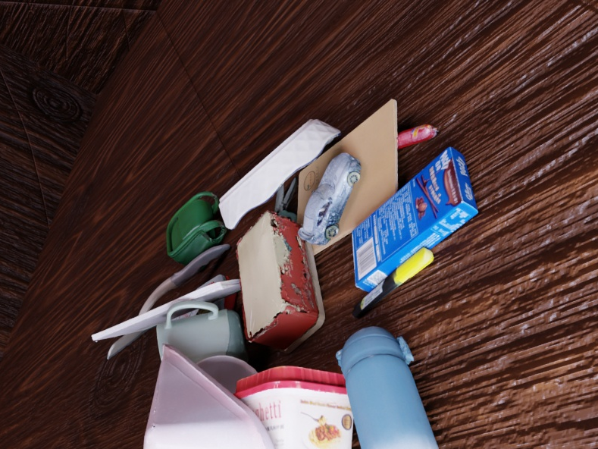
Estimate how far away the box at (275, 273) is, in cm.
88.0
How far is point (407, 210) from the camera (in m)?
0.725
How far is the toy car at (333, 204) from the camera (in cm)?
86.8
